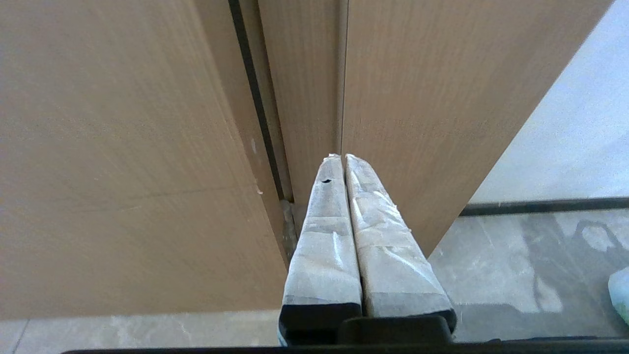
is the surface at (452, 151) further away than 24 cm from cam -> yes
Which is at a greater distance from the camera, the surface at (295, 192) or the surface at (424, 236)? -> surface at (424, 236)
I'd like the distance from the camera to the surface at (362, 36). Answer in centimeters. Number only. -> 22.7
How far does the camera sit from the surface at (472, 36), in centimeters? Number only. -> 22.9
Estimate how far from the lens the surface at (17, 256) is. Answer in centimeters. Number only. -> 38.8
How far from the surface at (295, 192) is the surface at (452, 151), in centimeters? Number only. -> 20.1
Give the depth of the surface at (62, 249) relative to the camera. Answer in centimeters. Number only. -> 38.0
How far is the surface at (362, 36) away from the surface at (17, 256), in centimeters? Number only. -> 47.0
